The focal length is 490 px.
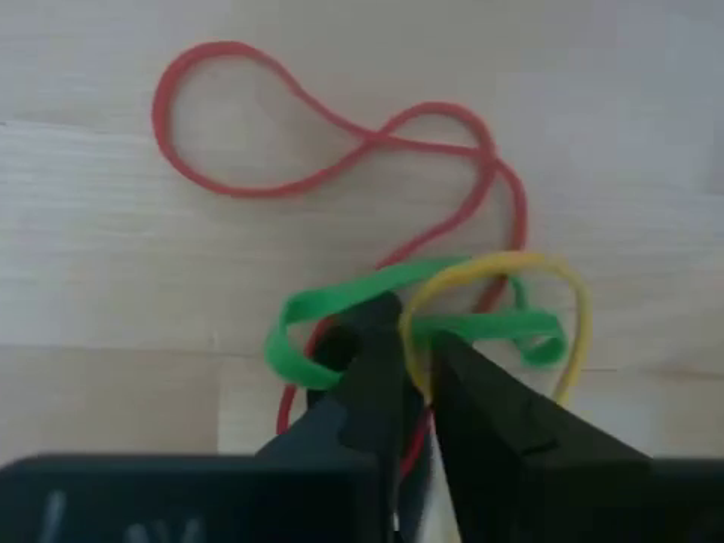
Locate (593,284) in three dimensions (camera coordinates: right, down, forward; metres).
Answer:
(0.056, 0.003, 0.117)

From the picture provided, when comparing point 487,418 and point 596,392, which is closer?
point 487,418

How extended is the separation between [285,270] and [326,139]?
0.030 m

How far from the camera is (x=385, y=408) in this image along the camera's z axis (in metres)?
0.066

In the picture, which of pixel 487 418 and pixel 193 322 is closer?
pixel 487 418

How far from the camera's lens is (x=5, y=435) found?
10.8cm

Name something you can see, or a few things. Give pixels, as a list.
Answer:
- red band (331, 151)
- yellow band (412, 326)
- green band (296, 335)

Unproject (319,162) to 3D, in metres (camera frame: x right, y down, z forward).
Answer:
(-0.009, -0.023, 0.105)

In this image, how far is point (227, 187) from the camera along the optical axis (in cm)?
10.4

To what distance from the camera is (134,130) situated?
10.0 cm

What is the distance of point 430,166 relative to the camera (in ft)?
0.353

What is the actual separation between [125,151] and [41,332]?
0.141 feet

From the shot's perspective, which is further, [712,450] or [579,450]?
[712,450]

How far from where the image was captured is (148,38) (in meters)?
0.097

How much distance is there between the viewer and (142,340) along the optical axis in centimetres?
10.8

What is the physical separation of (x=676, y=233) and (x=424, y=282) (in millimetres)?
64

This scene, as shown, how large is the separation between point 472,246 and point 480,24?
48 millimetres

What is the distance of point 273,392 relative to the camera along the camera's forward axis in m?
0.113
